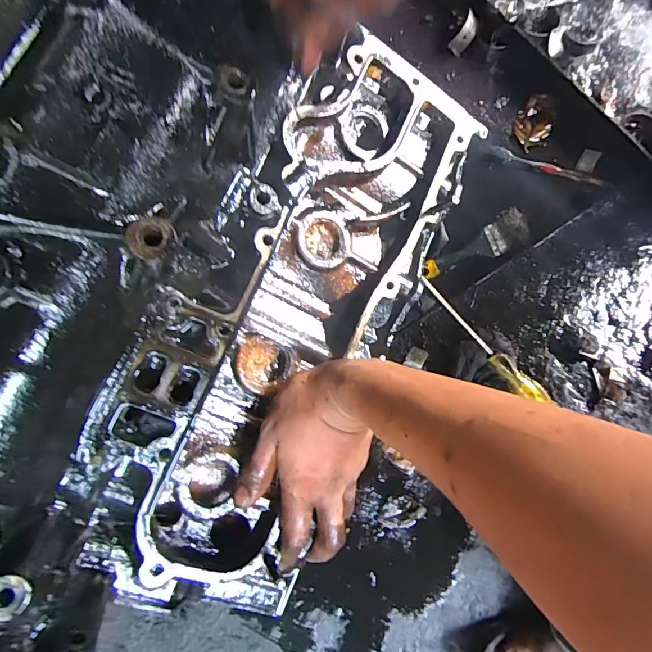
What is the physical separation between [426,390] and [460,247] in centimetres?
39.1

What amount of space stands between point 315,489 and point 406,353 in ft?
0.997

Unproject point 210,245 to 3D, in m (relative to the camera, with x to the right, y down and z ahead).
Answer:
(-0.082, -0.057, 0.293)

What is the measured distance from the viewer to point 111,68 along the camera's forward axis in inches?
8.36

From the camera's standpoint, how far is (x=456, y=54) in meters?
0.644

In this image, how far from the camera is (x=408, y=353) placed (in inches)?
21.82

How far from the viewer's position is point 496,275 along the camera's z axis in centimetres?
56.9

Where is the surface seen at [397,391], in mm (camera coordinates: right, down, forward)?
(40, 36, 229)

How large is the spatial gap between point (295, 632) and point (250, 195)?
491 millimetres

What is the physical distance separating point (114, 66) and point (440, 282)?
446 mm

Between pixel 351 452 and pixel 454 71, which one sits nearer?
pixel 351 452

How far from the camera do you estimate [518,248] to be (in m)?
0.533

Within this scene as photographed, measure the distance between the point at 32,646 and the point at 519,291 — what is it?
0.587 m

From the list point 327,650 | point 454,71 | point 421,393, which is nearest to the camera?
point 421,393

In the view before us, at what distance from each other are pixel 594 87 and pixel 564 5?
0.161 m

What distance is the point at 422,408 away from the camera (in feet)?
0.687

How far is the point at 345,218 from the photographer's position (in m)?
0.352

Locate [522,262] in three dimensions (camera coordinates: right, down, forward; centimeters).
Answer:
(27.6, -8.9, 57.7)

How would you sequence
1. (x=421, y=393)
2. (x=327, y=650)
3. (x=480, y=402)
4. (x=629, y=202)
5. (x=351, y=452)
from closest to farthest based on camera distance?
(x=480, y=402), (x=421, y=393), (x=351, y=452), (x=327, y=650), (x=629, y=202)

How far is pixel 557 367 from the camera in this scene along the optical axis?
54.2cm

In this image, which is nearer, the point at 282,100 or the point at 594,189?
the point at 282,100

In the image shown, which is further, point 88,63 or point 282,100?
point 282,100

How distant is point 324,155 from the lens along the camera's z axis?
0.353m
